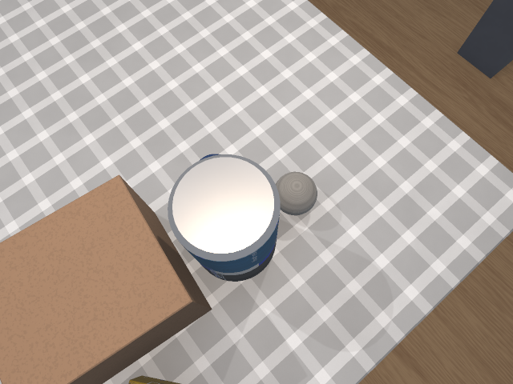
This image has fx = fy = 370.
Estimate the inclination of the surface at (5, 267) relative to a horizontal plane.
0°.
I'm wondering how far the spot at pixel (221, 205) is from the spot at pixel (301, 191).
10 cm.
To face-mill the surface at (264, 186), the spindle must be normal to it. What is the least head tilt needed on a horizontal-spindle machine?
90°.
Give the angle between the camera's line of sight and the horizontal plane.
69°.
